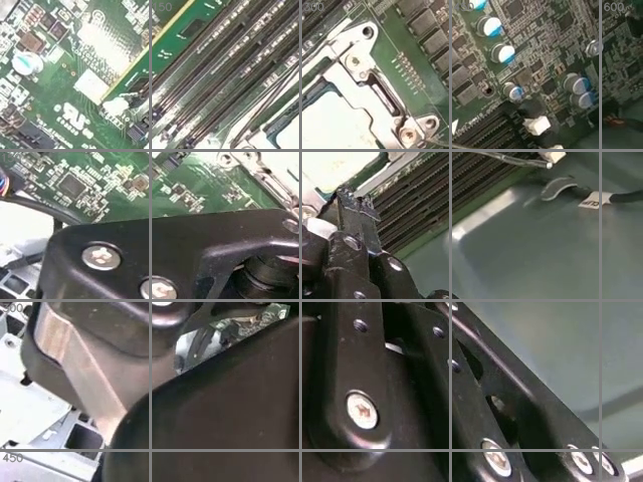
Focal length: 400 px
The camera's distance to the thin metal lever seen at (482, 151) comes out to 215mm.
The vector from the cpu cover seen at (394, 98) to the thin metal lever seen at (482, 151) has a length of 60mm.
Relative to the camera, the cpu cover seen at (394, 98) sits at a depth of 194mm.
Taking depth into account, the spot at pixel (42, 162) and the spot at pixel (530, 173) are 267mm apart.
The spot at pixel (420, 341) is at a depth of 88mm.
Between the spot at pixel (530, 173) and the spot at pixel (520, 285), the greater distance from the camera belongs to the spot at pixel (530, 173).
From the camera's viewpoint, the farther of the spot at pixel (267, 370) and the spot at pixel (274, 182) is the spot at pixel (274, 182).
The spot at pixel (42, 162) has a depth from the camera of 207mm.
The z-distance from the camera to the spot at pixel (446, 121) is 208mm.
